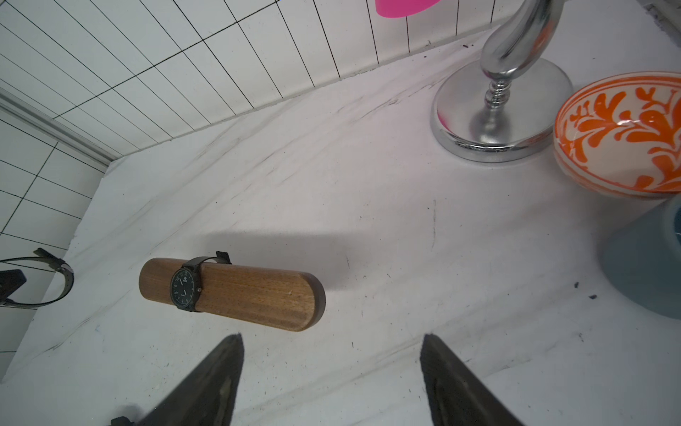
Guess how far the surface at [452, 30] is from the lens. 0.389 m
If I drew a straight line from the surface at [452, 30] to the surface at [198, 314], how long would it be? 0.574 m
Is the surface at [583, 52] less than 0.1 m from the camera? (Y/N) N
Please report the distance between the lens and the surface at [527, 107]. 0.276 m
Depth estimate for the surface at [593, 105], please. 0.223 m
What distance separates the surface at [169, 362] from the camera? 0.340 m
